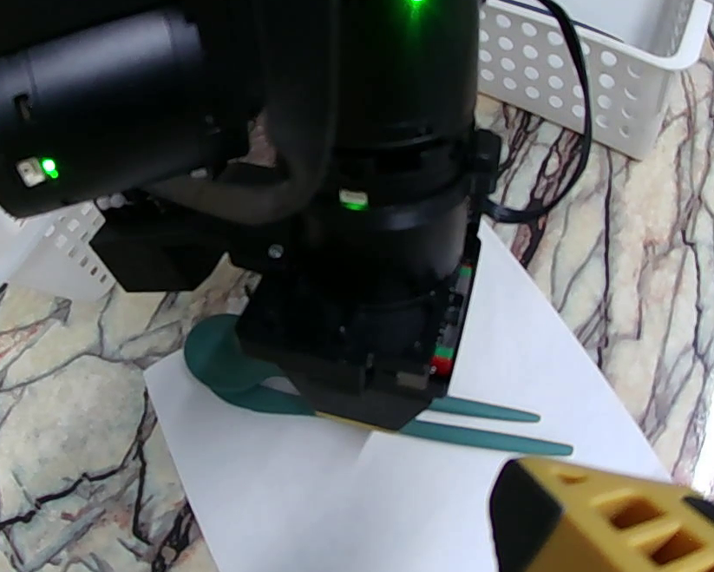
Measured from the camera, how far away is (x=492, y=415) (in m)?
0.253

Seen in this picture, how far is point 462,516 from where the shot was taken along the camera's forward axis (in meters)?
0.237

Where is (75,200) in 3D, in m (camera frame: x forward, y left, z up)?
(0.114, 0.061, 0.018)

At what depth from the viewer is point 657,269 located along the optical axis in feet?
0.864

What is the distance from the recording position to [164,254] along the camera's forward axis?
0.668 ft

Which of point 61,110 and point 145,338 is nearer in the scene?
point 61,110

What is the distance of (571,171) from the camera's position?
0.981 ft

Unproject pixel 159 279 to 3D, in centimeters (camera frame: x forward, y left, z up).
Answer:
(21.6, 7.6, 0.2)

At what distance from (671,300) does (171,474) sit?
0.265 meters

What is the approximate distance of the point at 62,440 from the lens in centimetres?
29.4

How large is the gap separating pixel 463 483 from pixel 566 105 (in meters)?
0.198

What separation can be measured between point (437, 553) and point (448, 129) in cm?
18.2

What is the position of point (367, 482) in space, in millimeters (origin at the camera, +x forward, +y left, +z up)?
(253, -8, -89)

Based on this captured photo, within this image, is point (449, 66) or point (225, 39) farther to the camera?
point (449, 66)

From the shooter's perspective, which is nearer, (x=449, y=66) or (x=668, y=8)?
(x=449, y=66)

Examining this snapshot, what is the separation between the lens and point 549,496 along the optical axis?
8.4 centimetres

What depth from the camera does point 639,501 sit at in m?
0.081

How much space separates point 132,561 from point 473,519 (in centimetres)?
16.7

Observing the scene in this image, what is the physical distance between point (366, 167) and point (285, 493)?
0.578 feet

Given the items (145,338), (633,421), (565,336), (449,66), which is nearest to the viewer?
(449,66)

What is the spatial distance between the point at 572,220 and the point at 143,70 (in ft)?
0.799

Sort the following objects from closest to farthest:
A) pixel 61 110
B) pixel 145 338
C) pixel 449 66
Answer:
pixel 61 110
pixel 449 66
pixel 145 338

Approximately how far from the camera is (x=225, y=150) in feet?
0.382
